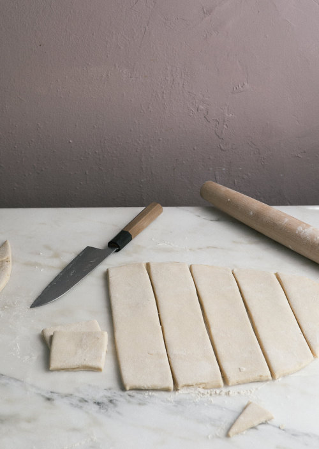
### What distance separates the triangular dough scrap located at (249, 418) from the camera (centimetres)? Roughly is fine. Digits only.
81

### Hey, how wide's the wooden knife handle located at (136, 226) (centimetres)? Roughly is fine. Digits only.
2

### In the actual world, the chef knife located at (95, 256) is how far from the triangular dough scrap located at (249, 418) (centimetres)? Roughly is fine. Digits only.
36

